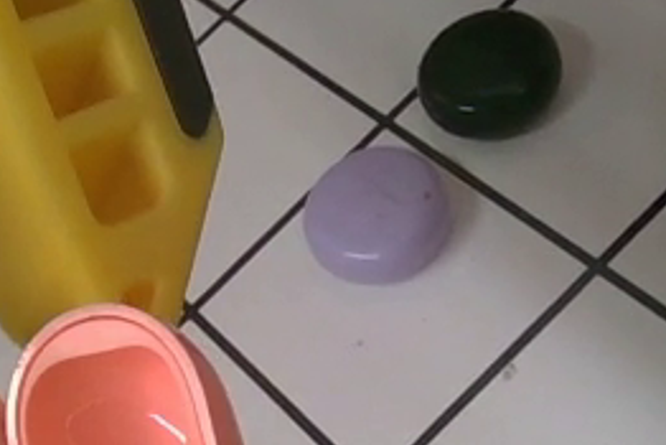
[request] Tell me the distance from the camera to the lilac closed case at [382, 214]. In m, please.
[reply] approx. 0.331 m
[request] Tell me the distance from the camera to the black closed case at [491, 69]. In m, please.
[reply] approx. 0.339 m
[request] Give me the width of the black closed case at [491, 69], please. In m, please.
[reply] approx. 0.048 m
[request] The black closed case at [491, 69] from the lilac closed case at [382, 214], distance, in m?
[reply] approx. 0.064 m
